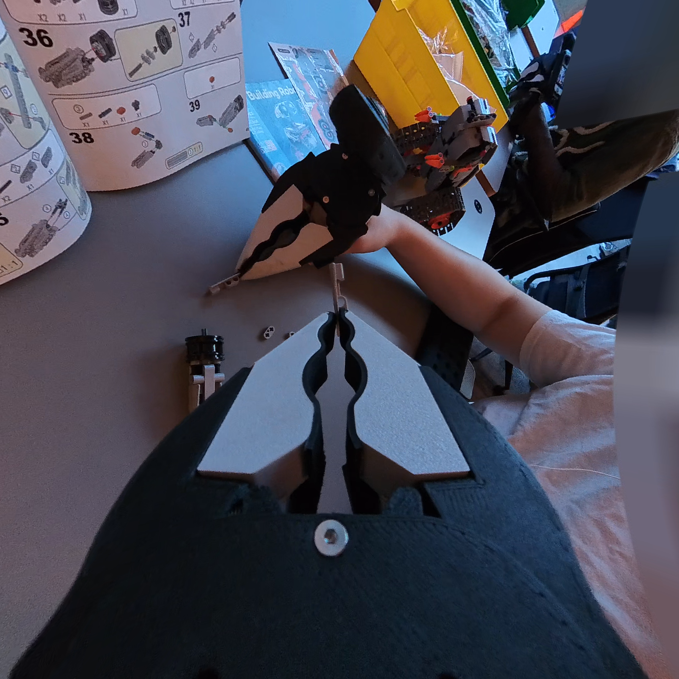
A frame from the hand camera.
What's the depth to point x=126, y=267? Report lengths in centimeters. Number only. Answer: 23.5
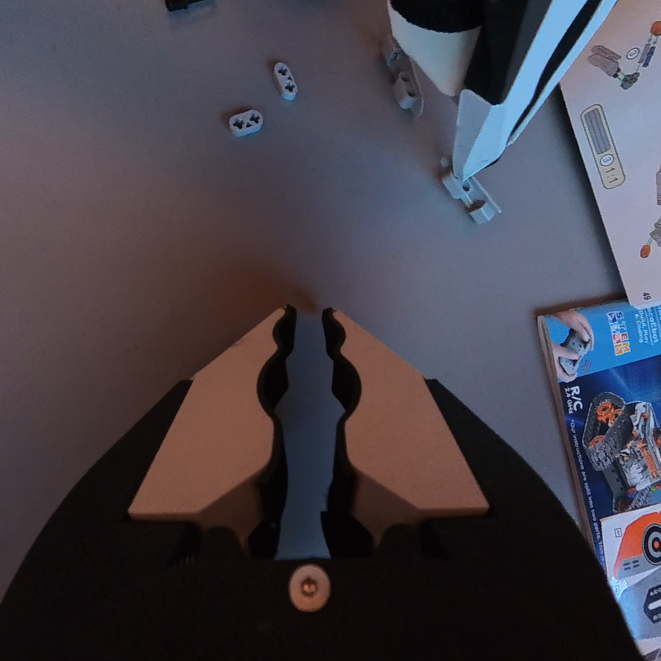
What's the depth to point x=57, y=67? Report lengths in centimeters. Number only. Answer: 13.8
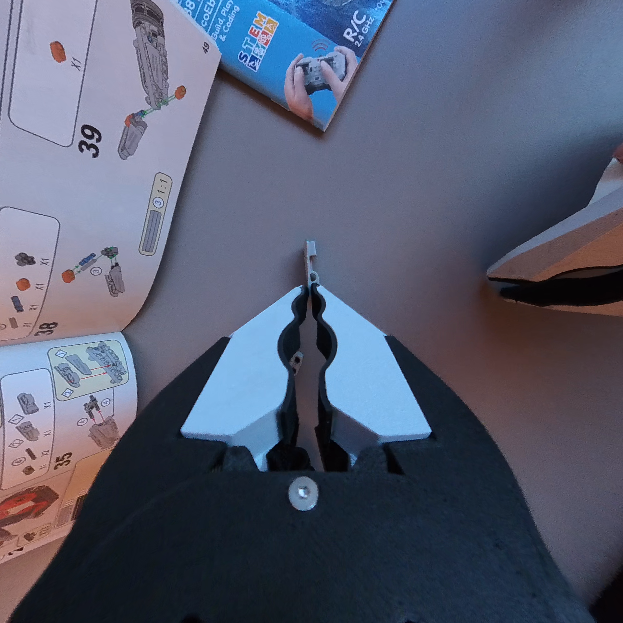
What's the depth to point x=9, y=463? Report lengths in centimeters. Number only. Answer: 13.6
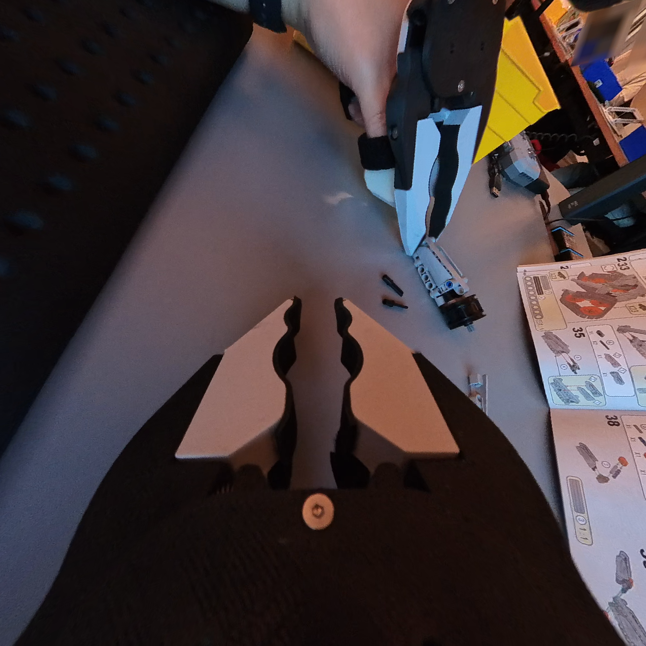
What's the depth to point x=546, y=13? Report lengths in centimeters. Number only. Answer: 244.8
